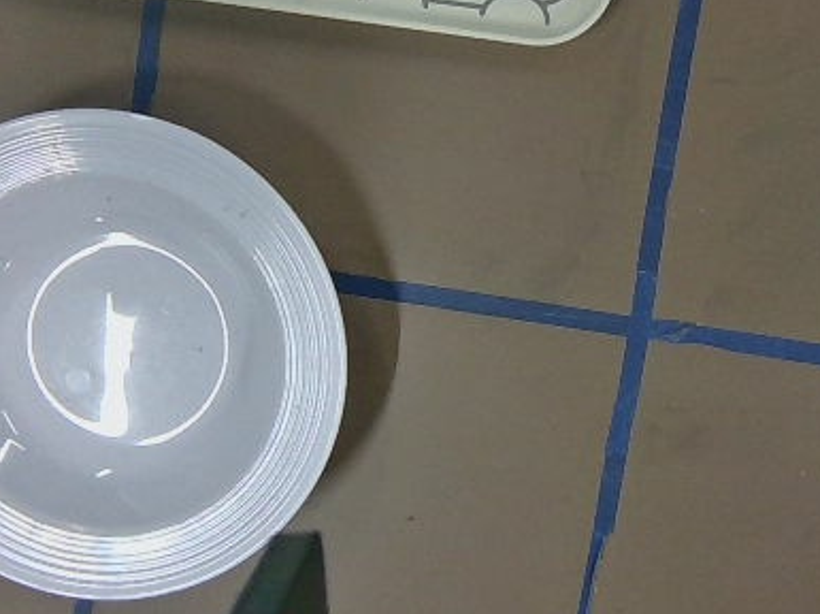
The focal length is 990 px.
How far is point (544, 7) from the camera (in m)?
0.450
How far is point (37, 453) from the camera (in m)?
0.461
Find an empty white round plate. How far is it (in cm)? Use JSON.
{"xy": [94, 352], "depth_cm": 46.1}
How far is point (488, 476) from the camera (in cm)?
47.5
